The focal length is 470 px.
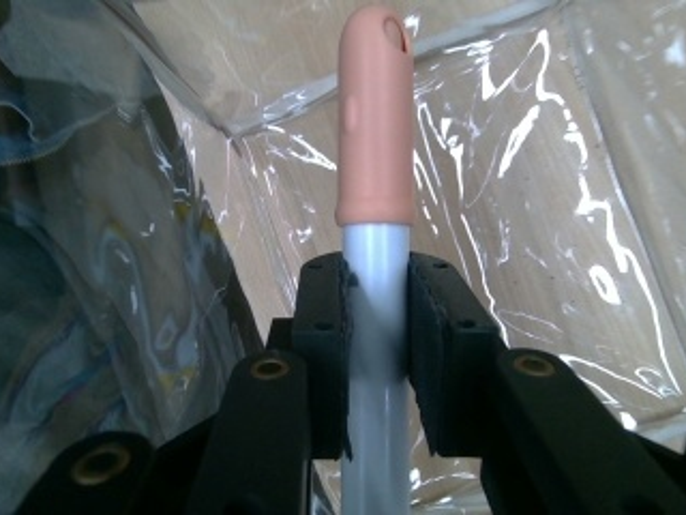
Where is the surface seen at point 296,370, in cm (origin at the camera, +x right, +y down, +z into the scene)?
(-0.7, 1.7, 7.0)

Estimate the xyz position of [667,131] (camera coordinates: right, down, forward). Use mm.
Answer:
(177, -68, 254)

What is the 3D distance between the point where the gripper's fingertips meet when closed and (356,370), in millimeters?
23

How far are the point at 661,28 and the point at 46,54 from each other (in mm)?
371

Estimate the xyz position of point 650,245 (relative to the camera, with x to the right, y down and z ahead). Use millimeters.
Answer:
(167, -6, 254)

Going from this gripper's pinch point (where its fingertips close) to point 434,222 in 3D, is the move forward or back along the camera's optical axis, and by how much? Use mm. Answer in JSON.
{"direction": "forward", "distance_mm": 147}

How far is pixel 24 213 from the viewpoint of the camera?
0.28 meters

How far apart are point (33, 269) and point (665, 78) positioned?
0.37 metres

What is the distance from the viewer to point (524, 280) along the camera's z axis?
25.7cm

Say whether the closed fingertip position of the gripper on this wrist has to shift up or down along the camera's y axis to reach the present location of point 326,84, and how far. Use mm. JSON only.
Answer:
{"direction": "up", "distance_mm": 103}

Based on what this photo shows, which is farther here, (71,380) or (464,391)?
(71,380)

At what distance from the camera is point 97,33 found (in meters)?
0.29

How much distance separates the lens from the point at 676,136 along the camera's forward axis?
254 millimetres

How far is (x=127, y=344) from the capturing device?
0.28 metres

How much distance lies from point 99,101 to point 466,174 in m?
0.25

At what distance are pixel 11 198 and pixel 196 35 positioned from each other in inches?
6.08

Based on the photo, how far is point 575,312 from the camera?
0.839 ft

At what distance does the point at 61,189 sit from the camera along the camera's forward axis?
0.30m

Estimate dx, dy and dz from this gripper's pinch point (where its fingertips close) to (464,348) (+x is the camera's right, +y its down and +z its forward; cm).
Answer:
(1.3, 0.8, -3.7)

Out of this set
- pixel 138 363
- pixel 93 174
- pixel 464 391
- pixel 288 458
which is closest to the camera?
pixel 288 458

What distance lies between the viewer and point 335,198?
26.2 cm

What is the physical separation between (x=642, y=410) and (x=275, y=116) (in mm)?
258

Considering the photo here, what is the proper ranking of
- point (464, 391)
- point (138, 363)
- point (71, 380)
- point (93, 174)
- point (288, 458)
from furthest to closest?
point (93, 174) > point (138, 363) > point (71, 380) > point (464, 391) > point (288, 458)

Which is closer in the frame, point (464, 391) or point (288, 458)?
point (288, 458)

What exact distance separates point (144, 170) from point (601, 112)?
0.28 metres

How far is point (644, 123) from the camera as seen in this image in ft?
0.84
